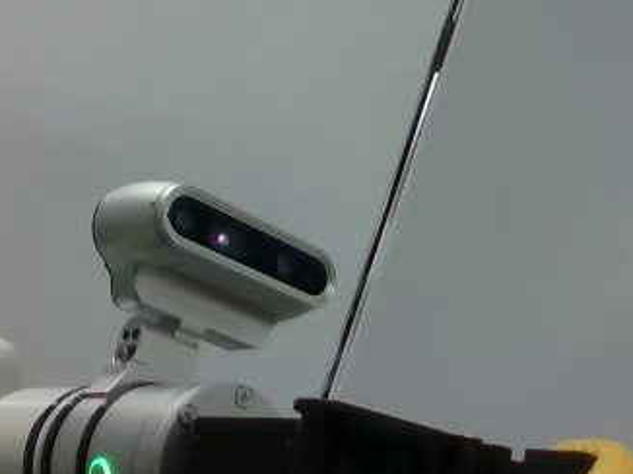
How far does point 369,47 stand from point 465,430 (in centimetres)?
27.1

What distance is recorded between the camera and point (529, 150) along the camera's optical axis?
817 mm

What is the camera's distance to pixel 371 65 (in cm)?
81.5

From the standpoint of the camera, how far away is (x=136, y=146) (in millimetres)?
768

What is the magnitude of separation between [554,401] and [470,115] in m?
0.204

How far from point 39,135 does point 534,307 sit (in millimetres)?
343

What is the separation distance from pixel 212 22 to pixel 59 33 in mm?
101

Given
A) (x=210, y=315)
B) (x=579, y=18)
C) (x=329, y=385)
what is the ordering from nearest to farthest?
1. (x=210, y=315)
2. (x=329, y=385)
3. (x=579, y=18)

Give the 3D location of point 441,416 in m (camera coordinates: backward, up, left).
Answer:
(-0.751, -0.115, -0.080)

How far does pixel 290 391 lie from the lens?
739 millimetres

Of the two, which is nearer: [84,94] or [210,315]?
[210,315]

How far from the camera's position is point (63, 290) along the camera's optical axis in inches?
28.78

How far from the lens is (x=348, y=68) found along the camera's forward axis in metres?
0.811

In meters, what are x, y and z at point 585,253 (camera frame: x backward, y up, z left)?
(-0.804, -0.011, -0.185)

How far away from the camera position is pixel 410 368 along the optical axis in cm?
75.7

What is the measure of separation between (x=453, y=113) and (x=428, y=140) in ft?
0.096

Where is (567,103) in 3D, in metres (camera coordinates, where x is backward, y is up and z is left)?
(-0.834, 0.095, -0.180)

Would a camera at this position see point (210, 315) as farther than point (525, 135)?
No

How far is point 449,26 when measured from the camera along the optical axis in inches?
32.83

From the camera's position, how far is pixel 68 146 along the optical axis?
2.491ft

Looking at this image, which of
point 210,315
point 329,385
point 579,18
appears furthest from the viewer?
point 579,18

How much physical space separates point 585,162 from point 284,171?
0.709ft

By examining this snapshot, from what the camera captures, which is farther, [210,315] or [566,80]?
[566,80]
